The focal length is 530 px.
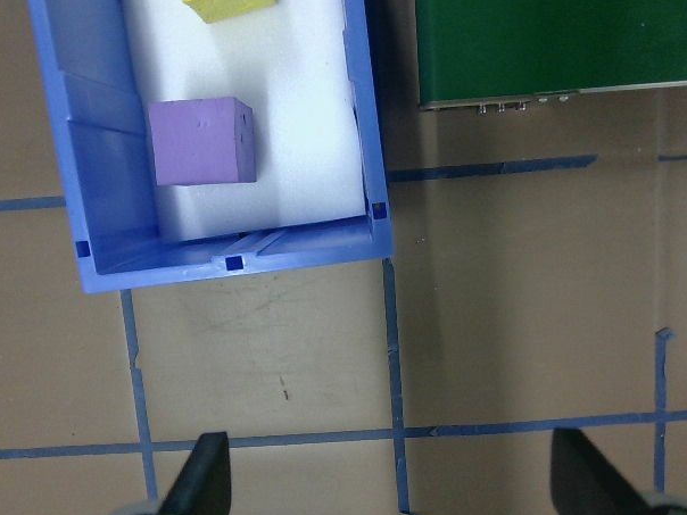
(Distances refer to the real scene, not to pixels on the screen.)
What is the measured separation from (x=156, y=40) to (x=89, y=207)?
0.523 ft

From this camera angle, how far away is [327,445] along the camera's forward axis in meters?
0.499

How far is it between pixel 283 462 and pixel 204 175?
0.288m

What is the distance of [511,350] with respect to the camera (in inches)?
18.74

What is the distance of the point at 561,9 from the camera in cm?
36.8

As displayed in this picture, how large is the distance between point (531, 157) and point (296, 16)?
227 millimetres

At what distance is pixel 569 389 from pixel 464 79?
0.963 feet

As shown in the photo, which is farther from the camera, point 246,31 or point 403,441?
point 403,441

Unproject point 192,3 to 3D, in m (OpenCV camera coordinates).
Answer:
(-0.106, -0.179, 0.371)

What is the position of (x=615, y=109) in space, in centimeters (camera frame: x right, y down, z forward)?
(22.9, -12.5, 44.0)

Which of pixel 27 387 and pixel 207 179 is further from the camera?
pixel 27 387

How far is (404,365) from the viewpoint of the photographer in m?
0.483

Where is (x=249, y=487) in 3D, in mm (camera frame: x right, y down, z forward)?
(-91, 222, 510)

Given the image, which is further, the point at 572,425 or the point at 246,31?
the point at 572,425

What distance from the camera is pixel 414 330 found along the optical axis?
0.478 metres

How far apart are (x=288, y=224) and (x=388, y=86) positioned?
146 millimetres

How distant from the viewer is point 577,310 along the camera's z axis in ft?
1.534

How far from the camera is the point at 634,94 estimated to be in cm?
43.8

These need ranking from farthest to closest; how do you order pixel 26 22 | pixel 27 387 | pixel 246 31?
pixel 27 387 > pixel 26 22 > pixel 246 31

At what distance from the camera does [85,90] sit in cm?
35.0

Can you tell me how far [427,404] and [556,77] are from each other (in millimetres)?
297

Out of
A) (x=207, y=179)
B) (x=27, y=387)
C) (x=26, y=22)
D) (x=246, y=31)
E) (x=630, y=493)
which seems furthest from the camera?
(x=27, y=387)

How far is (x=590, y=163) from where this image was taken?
44.8cm
